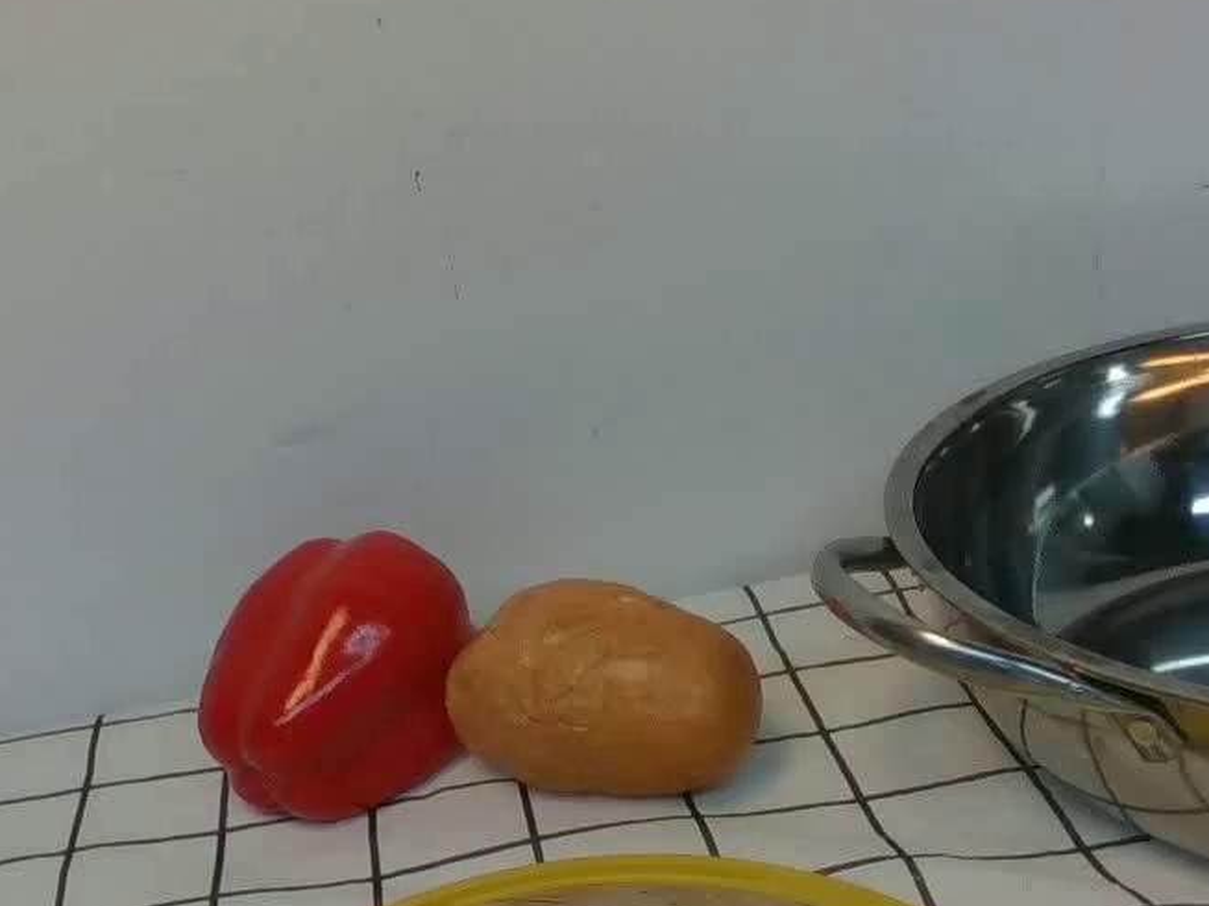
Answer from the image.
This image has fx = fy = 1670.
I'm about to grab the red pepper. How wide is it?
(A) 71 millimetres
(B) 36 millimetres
(A)

